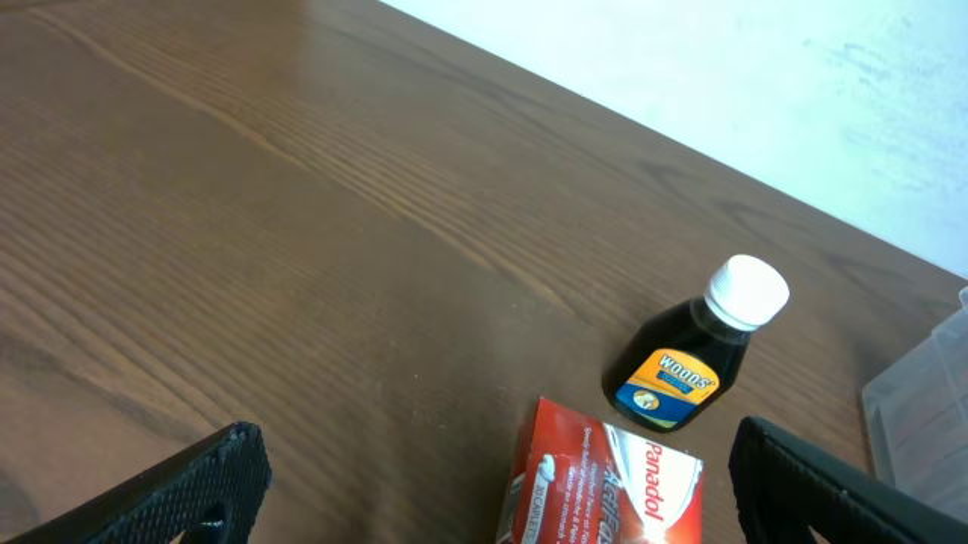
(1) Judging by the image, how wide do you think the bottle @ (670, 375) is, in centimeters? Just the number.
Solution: 4.7
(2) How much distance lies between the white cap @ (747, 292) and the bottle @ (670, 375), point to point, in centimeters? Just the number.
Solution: 6.0
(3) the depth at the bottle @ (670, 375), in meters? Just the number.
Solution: 0.250
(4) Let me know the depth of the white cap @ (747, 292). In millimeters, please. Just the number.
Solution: 213
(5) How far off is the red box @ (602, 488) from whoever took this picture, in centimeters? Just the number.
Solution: 21.3
